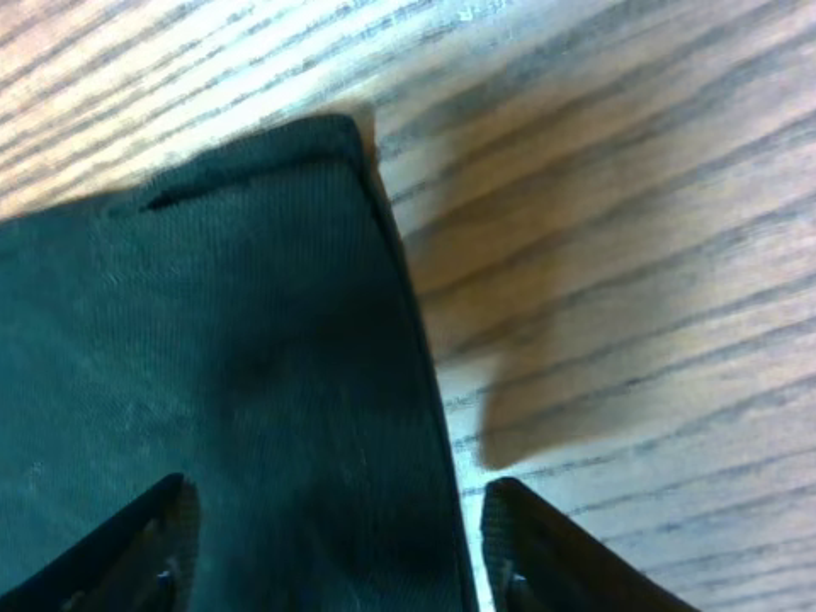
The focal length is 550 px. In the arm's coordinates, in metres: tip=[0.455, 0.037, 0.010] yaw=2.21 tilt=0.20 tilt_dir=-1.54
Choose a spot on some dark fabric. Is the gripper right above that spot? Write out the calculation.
Dark fabric: pixel (164, 330)
Spot straight below the gripper: (349, 460)
Error right in the image ≈ -0.037 m
Error up in the image ≈ 0.024 m
Image right, in the arm's axes = (cos(yaw), sin(yaw)) = (cos(2.21), sin(2.21)) = (-0.597, 0.803)
Image up, in the arm's axes = (-sin(yaw), cos(yaw)) = (-0.803, -0.597)
Move = error right × image right + error up × image up = -0.037 × (-0.597, 0.803) + 0.024 × (-0.803, -0.597) = (0.003, -0.044) m
New position = tip + move = (0.455, 0.037) + (0.003, -0.044) = (0.458, -0.007) m
Distance to move = √(0.003² + (-0.044)²) = 0.044 m
Lined up (within 0.02 m)? 0.044 ≥ 0.02, so no
